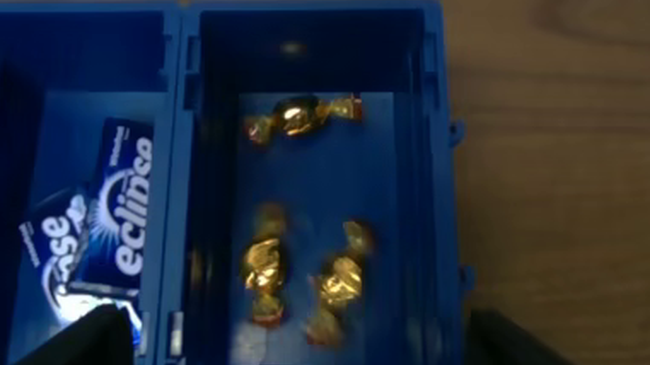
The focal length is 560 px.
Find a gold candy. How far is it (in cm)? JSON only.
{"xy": [301, 115], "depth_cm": 27.4}
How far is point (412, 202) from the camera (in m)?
0.237
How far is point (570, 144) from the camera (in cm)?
28.3
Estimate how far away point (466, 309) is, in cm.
26.1
